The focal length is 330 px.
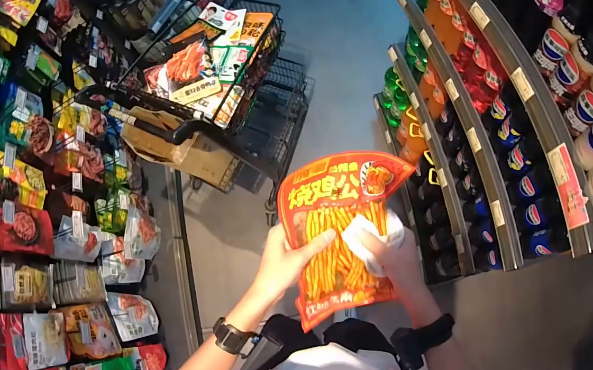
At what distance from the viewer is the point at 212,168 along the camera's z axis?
1030mm

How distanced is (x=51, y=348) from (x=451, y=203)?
1.394 metres

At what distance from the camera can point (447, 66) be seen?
0.861m

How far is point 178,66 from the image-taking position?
3.138 ft

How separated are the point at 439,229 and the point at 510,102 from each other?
0.671m

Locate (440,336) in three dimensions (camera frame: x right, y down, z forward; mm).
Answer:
(218, 213, 404)

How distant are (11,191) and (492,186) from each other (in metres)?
1.449

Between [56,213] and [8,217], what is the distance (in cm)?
38.3

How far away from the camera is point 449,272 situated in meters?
1.137

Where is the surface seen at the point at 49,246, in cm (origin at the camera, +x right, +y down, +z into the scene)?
(-79.8, 19.4, 82.2)

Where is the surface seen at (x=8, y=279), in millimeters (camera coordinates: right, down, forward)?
(-744, 240, 574)

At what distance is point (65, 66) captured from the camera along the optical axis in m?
1.262

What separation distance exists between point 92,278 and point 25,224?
0.387 metres

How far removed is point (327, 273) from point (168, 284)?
1.204 m

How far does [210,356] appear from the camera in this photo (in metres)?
0.381

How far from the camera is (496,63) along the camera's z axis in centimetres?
65.4

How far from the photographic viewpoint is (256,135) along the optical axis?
1.414 metres

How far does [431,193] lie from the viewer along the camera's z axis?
4.029ft
